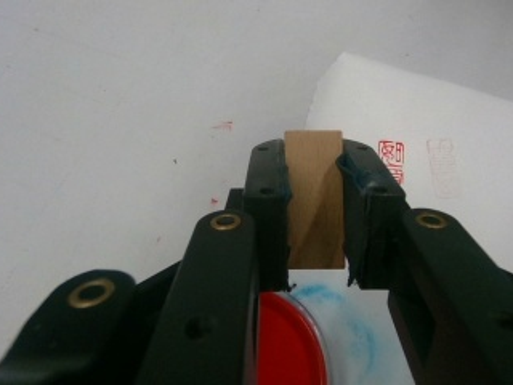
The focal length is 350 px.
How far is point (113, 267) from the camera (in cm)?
17.3
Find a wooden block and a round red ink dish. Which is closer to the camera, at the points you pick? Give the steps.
Wooden block: at (313, 148), depth ≈ 9.9 cm
Round red ink dish: at (292, 363), depth ≈ 14.3 cm
Comparison: 9.9 < 14.3
Answer: wooden block
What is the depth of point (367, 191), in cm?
8.1
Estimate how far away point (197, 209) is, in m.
0.179
